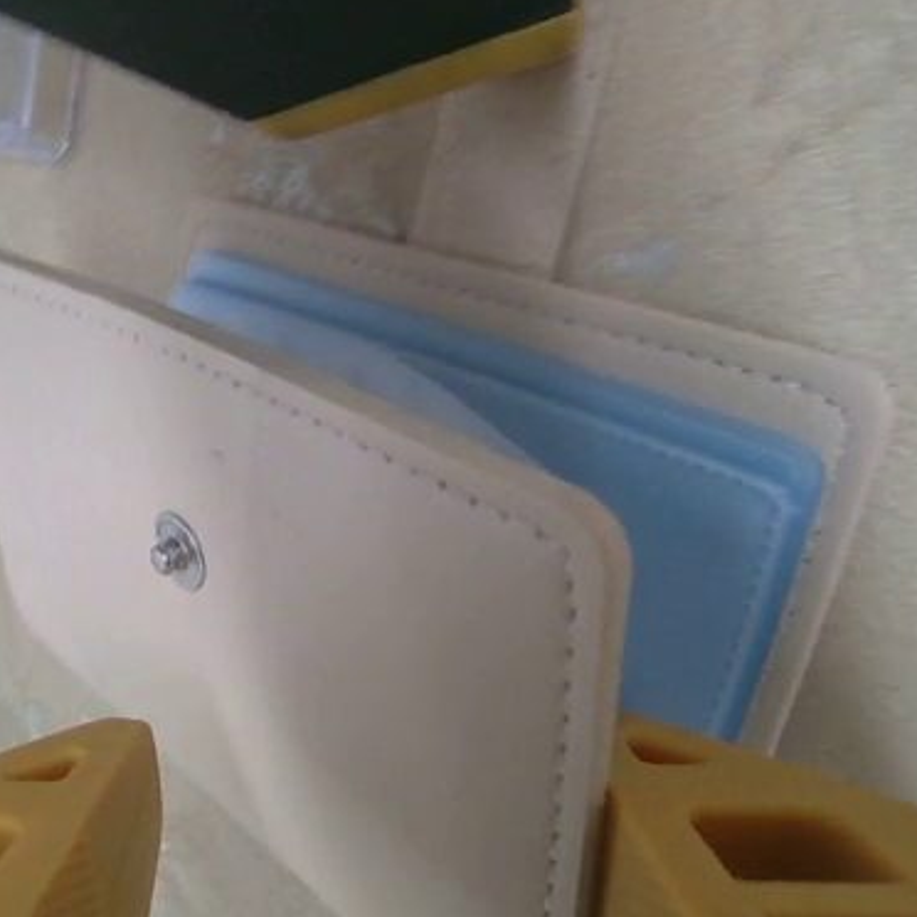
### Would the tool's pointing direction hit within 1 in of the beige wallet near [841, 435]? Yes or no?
No.

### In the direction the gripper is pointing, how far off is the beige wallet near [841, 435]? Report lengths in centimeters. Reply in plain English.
Depth-wise, along the approach, the beige wallet near [841, 435] lies in front of the fingers by 2.1 cm.

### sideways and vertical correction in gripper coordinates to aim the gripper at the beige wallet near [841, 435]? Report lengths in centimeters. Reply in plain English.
The sideways and vertical offset from the gripper's axis to the beige wallet near [841, 435] is 5.3 cm to the right and 2.4 cm up.

